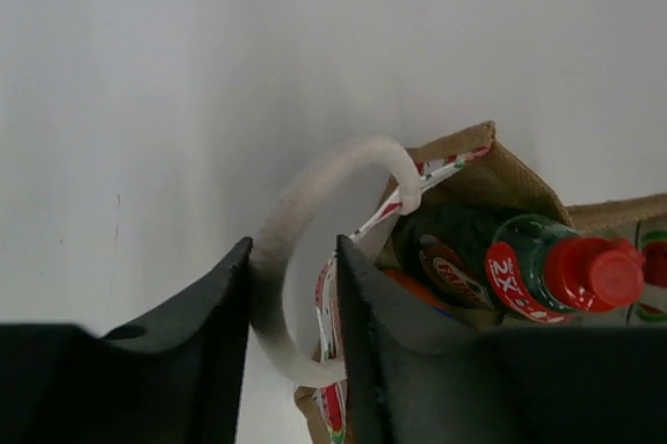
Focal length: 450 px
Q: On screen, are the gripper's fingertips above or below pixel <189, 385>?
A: Above.
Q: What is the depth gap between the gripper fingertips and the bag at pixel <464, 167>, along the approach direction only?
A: 93 mm.
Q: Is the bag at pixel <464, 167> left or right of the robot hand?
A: Right.
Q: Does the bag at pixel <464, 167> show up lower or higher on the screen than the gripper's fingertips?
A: Higher.
